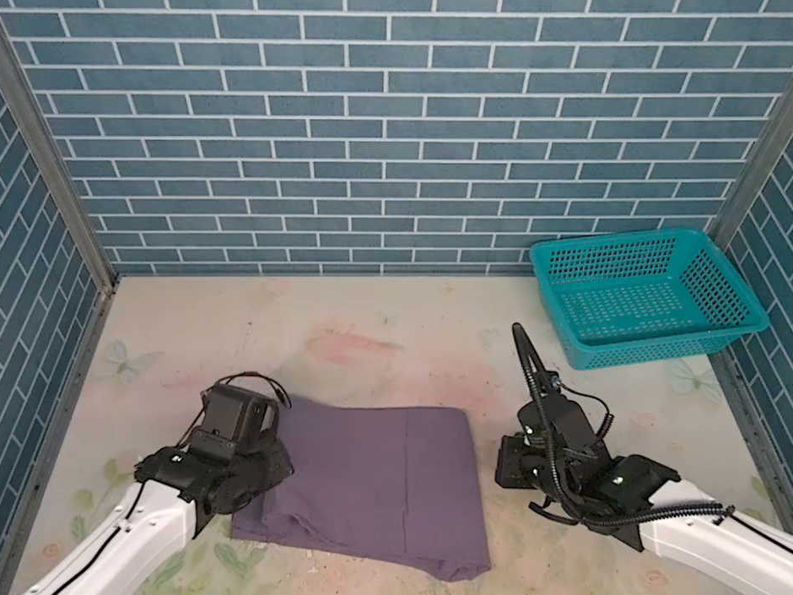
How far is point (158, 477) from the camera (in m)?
0.58
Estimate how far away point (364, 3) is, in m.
0.86
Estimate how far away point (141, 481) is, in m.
0.57
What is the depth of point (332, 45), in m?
0.91
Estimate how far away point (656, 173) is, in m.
1.09
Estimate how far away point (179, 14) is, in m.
0.88
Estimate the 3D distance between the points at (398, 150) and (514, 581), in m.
0.69
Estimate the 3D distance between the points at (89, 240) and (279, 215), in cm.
36.2
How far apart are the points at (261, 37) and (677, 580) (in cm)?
97.4
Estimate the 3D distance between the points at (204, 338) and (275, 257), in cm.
22.1
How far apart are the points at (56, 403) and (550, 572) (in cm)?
86.5
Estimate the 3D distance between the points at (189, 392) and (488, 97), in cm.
69.4
